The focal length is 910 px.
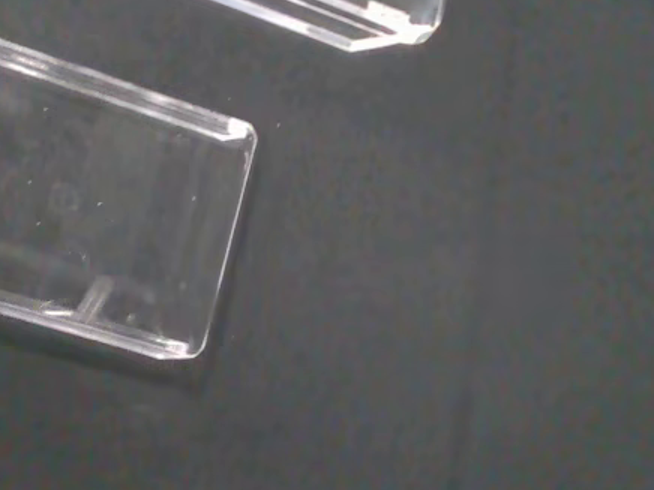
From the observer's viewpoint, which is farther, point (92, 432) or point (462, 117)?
point (462, 117)

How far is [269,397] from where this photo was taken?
12.67 inches

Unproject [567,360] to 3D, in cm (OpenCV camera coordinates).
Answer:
(9.5, 4.5, 37.0)

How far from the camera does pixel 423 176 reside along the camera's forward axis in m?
0.379

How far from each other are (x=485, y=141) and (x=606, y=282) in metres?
0.077

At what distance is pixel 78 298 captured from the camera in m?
0.310

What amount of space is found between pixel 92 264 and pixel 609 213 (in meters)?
0.224

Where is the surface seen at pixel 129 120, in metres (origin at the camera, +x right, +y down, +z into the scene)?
(-0.074, -0.047, 0.341)

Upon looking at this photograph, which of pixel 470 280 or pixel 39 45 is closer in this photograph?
pixel 39 45

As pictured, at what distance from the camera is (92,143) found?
13.07 inches

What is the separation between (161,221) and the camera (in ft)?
1.084

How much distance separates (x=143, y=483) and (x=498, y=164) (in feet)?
0.652

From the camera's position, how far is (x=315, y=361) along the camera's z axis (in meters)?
0.333

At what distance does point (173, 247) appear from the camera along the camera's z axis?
32.8 centimetres

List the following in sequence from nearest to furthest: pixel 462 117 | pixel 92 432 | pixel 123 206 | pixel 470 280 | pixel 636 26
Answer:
pixel 92 432 < pixel 123 206 < pixel 470 280 < pixel 462 117 < pixel 636 26

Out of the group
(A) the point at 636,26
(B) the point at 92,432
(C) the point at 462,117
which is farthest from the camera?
(A) the point at 636,26

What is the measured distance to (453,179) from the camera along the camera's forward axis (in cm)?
38.3

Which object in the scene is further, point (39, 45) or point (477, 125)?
point (477, 125)

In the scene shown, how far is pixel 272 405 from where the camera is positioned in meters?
0.321

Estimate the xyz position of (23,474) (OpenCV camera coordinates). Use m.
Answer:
(-0.094, 0.071, 0.285)

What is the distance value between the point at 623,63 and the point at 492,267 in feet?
0.455

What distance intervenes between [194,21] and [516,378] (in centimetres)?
19.1

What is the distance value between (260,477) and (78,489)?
0.194ft
